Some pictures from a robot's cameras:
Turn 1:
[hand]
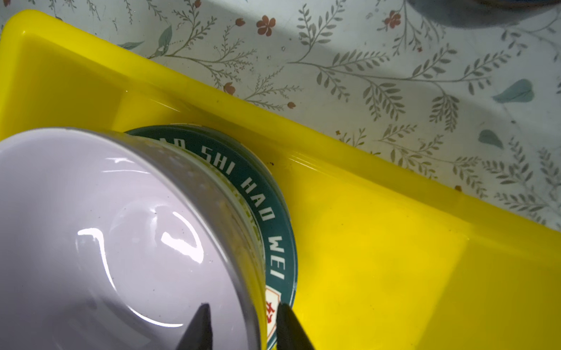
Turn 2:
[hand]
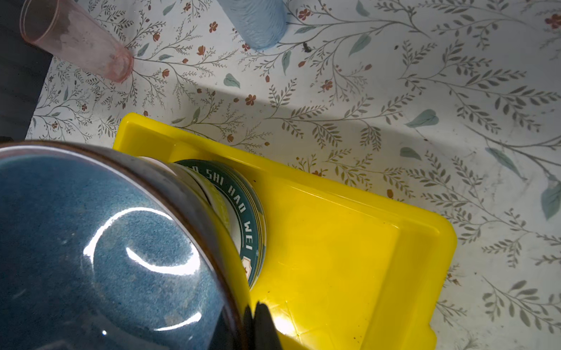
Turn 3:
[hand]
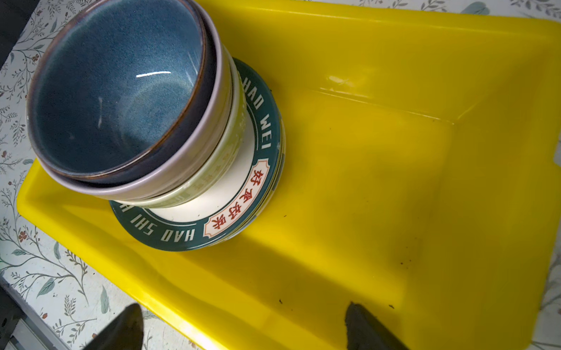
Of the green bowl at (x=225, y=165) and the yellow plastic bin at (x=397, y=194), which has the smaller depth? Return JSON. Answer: {"answer": "green bowl"}
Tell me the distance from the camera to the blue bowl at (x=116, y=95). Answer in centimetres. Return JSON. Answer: {"answer_cm": 20.5}
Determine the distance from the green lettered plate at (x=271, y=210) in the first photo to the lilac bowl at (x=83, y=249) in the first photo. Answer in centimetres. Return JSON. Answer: {"answer_cm": 12.1}
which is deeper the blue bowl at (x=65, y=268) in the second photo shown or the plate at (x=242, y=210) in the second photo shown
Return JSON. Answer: {"answer": "plate"}
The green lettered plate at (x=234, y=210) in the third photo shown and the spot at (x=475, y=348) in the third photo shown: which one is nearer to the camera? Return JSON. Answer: {"answer": "spot at (x=475, y=348) in the third photo shown"}
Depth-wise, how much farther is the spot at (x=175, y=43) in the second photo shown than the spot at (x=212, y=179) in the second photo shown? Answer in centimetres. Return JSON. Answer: {"answer_cm": 9.3}
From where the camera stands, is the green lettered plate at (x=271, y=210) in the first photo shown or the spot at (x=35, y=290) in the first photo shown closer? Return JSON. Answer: {"answer": "spot at (x=35, y=290) in the first photo shown"}
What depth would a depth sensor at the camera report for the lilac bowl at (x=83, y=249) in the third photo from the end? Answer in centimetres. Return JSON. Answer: {"answer_cm": 12.2}
